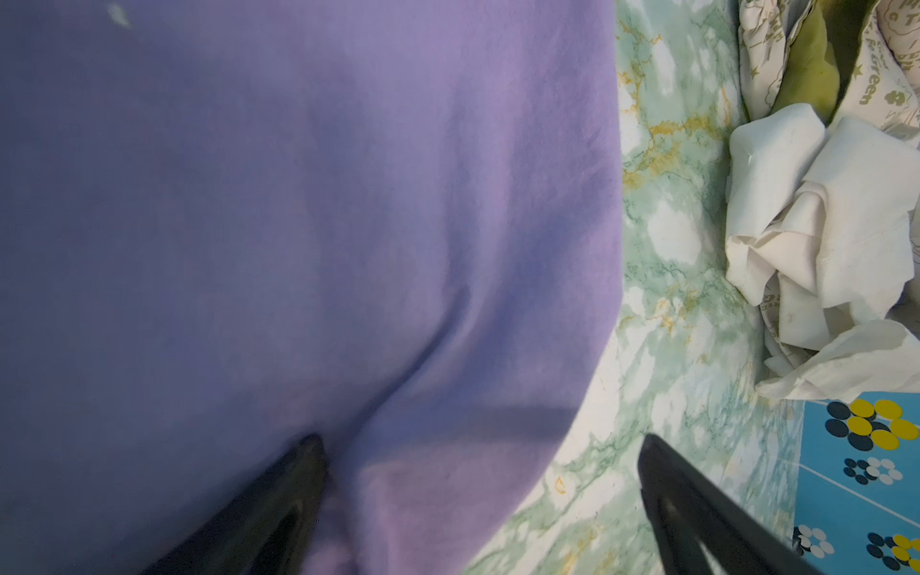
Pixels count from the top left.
Seen from the wrist camera, the lilac cloth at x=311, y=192 sits off the gripper axis vertically, at 6.4 centimetres up.
Along the gripper's pointing direction, the lilac cloth lies ahead of the fingertips by 3.3 centimetres.
To line up with the lilac cloth, the gripper must shift left.
